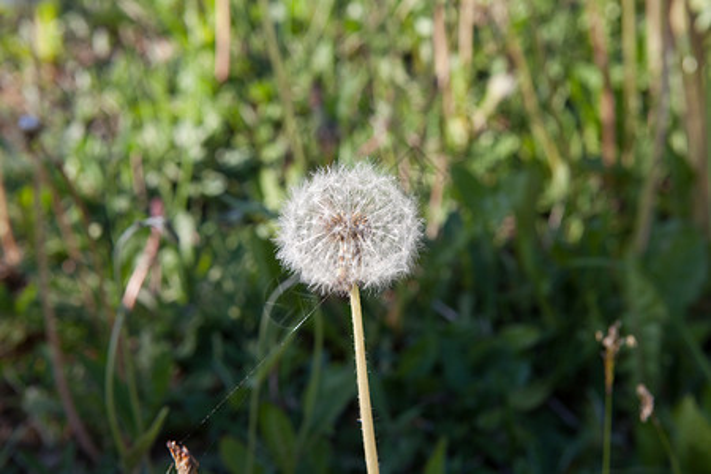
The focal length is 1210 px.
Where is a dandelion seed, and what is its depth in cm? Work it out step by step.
Pixel: (348, 229)
Opposite edges: (277, 237), (421, 221)
Size in the image = sqrt((421 - 277)^2 + (237 - 221)^2) = 145 px
Actual size ≈ 4.3 cm
Distance = focal length * actual size / size in the image = 1210 * 4.3 / 145 = 35.9 cm
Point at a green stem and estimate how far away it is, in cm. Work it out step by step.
Pixel: (111, 383)
Opposite edges: (119, 310), (122, 458)
Size in the image = sqrt((122 - 119)^2 + (458 - 310)^2) = 148 px
Actual size ≈ 6.1 cm
Distance = focal length * actual size / size in the image = 1210 * 6.1 / 148 = 49.9 cm
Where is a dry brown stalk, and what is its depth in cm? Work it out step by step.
Pixel: (52, 327)
Opposite edges: (30, 154), (94, 460)
Size in the image = sqrt((94 - 30)^2 + (460 - 154)^2) = 313 px
Actual size ≈ 15.0 cm
Distance = focal length * actual size / size in the image = 1210 * 15.0 / 313 = 58.0 cm
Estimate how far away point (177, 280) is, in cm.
70.6
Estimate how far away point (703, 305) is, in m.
0.654
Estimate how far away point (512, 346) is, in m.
0.600
